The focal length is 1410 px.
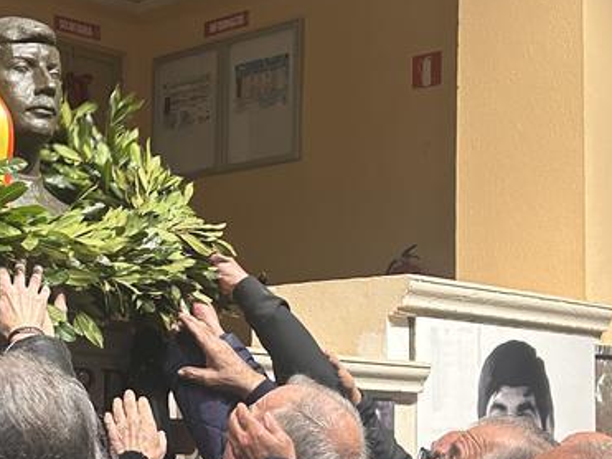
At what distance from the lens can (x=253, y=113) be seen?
7490 millimetres

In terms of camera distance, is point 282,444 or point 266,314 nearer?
point 282,444

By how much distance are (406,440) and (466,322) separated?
1.21 feet

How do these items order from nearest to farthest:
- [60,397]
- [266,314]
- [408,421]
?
[60,397]
[266,314]
[408,421]

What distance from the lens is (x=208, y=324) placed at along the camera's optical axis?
2460mm

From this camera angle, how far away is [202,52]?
25.1 feet

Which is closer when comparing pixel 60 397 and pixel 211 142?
pixel 60 397

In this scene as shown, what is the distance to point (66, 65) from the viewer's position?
7474 mm

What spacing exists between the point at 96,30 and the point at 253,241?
1.46 meters

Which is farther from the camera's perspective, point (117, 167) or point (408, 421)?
point (408, 421)

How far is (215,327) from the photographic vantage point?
2451 mm

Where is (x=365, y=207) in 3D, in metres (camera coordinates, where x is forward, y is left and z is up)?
(6.97, -0.28, 0.11)

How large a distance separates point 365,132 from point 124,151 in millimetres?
4516

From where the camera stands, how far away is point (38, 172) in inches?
97.7

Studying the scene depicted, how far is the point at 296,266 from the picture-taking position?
7.22 m

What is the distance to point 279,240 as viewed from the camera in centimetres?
727

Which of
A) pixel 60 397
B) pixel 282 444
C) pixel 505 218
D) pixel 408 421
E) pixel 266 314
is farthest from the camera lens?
pixel 505 218

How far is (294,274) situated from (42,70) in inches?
192

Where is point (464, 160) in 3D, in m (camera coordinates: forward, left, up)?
(4.27, -0.46, 0.20)

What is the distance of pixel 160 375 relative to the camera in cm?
246

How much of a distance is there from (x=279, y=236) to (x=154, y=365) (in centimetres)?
481

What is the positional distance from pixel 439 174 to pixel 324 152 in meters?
0.69

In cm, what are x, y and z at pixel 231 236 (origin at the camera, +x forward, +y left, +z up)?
(761, 40, -4)
